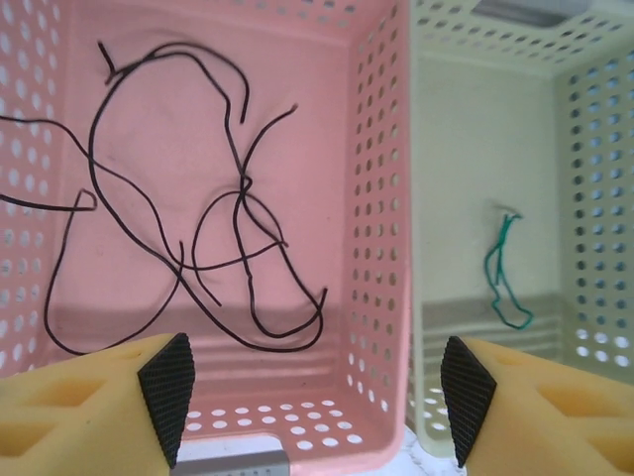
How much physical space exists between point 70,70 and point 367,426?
0.284 m

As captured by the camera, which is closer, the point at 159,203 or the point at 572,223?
the point at 159,203

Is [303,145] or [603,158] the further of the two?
[603,158]

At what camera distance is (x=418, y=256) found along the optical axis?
8.57 inches

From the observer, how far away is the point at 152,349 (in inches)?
3.20

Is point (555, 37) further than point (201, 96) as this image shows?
Yes

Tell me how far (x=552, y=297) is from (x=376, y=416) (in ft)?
0.711

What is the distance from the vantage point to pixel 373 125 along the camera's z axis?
0.255 metres

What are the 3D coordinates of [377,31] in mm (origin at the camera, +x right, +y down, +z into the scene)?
(41, -135, 252)

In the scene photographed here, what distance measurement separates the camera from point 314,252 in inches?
11.17

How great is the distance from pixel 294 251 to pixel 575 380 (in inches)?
8.62

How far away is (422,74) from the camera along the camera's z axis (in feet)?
1.026

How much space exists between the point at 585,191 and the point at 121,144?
367mm

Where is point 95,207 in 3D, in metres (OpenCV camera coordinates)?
(-0.139, -0.019, 0.243)

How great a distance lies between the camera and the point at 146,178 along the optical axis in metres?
0.253

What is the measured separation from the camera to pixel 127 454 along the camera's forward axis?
66 mm

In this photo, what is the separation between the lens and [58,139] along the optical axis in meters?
0.231
